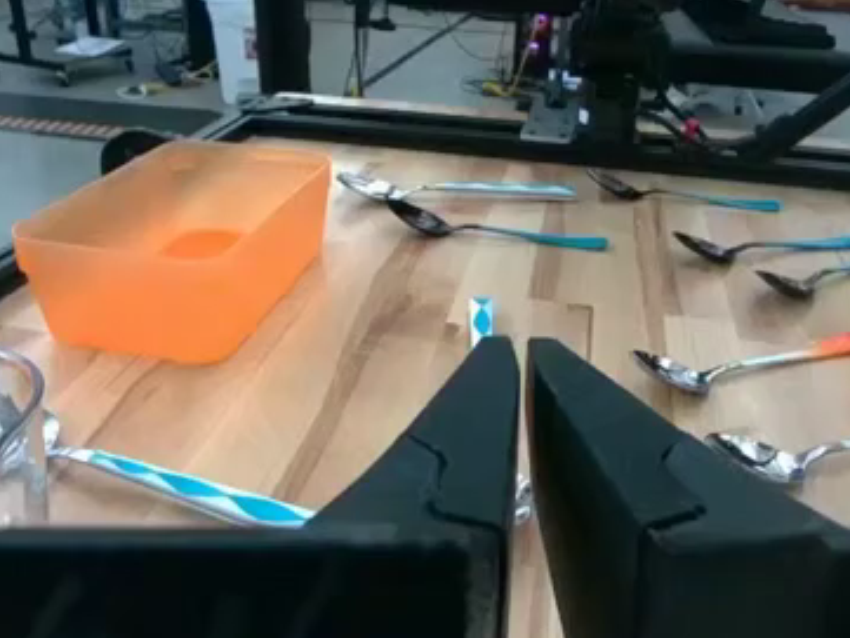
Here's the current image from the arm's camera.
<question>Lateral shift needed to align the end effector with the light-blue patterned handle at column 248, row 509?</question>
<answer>3.6 inches to the left.</answer>
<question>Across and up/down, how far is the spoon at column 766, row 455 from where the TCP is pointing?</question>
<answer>5.1 inches to the right, then 6.0 inches down.</answer>
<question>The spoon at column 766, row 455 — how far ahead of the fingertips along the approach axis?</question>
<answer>7.4 inches.</answer>
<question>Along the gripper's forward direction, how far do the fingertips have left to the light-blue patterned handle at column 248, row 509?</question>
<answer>5.9 inches.</answer>
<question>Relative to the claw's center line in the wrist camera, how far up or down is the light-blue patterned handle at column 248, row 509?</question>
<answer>5.9 inches down.</answer>
